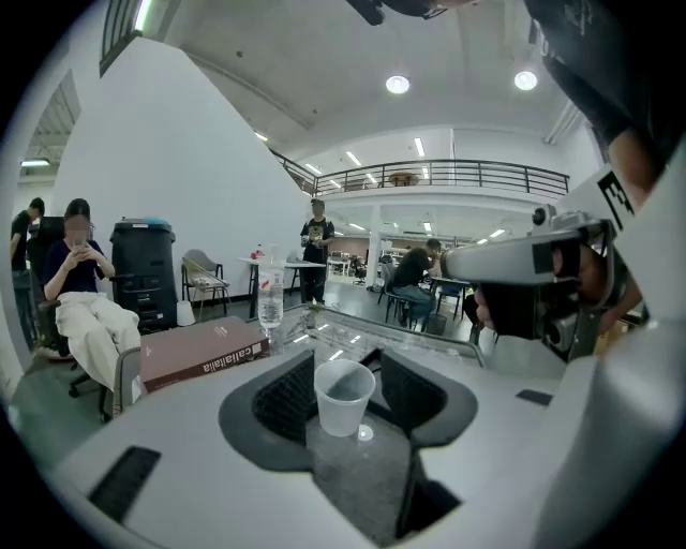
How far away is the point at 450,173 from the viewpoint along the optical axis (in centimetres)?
333.9

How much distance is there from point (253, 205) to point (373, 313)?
265.1 cm

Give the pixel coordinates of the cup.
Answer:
(343, 397)

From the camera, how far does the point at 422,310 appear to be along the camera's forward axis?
185.4cm

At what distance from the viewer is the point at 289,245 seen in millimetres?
3179

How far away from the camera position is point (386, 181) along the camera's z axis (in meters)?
4.330

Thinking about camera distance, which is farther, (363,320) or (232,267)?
(232,267)

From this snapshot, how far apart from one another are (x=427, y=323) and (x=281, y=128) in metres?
7.803

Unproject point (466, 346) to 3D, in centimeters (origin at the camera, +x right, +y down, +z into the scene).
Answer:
(34.4, 20.8, 36.9)

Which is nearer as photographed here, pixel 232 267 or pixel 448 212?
pixel 232 267

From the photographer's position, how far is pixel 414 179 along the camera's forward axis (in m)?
4.010

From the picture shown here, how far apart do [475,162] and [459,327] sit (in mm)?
3905

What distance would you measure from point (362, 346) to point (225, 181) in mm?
2685

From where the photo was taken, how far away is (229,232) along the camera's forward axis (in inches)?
80.41

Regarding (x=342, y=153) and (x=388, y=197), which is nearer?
(x=388, y=197)

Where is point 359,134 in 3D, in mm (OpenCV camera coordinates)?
(499, -4639, 4406)

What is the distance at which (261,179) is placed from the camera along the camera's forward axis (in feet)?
7.514

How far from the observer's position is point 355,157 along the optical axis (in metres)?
6.197
